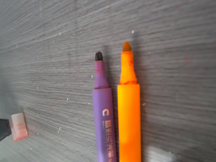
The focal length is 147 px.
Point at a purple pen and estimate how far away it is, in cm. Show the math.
Position in the image: (106, 140)
Opposite edges: (95, 135), (115, 134)
Apparent size = sqrt((115 - 95)**2 + (135 - 134)**2) = 20 px
Actual size ~ 1.5 cm
Depth = focal length * actual size / apparent size = 147 * 1.5 / 20 = 11.0 cm
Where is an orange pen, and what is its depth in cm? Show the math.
Position in the image: (130, 140)
Opposite edges: (118, 135), (140, 134)
Apparent size = sqrt((140 - 118)**2 + (135 - 134)**2) = 22 px
Actual size ~ 1.5 cm
Depth = focal length * actual size / apparent size = 147 * 1.5 / 22 = 10.0 cm
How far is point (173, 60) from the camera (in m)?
0.09
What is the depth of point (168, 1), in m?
0.08
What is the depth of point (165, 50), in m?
0.09
